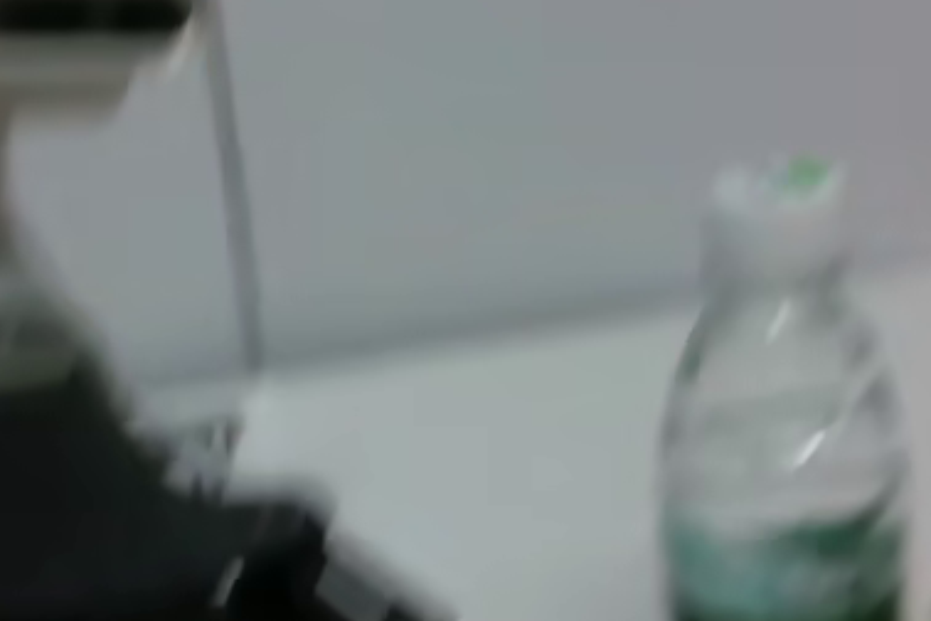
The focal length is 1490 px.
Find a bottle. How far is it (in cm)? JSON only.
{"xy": [779, 535], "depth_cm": 35.7}
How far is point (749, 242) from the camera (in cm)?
34.5
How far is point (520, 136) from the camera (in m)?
0.781
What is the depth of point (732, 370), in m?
0.360
